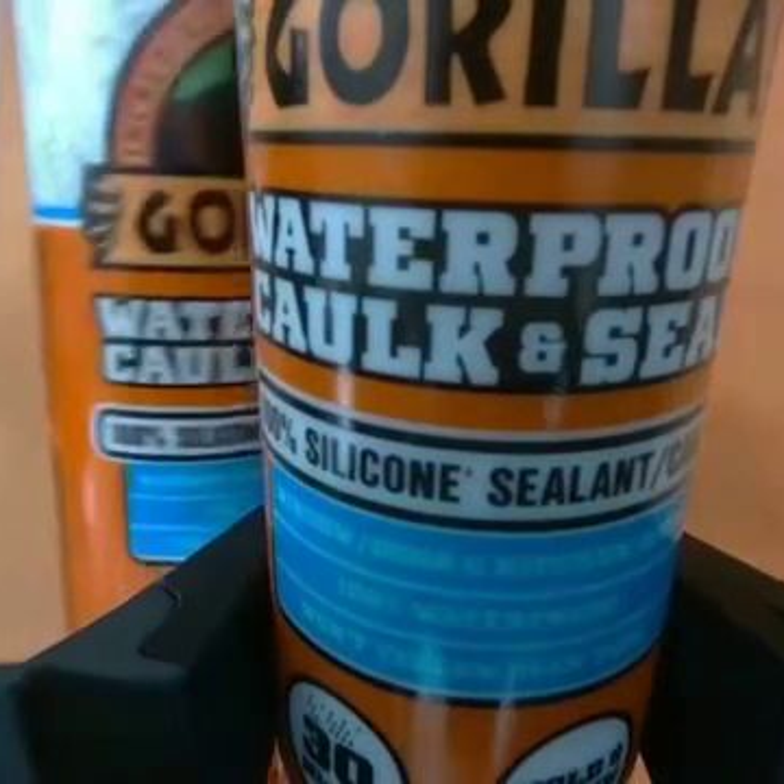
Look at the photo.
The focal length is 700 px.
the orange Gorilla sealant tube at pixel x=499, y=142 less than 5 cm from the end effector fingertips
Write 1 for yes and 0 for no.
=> 0
